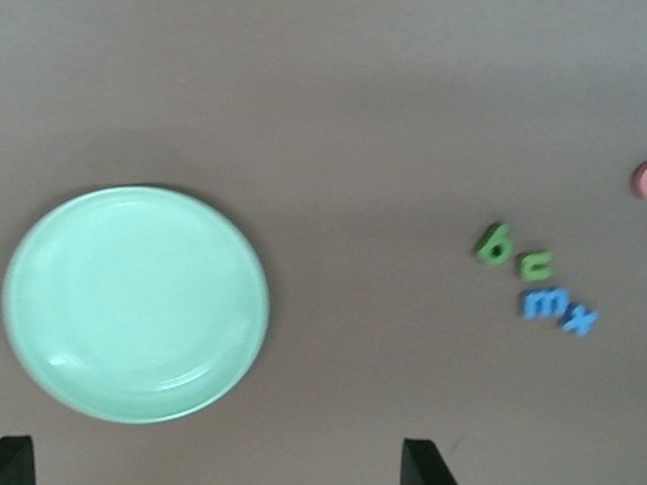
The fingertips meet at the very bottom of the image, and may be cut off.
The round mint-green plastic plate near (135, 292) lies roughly 350 mm from the fingertips.
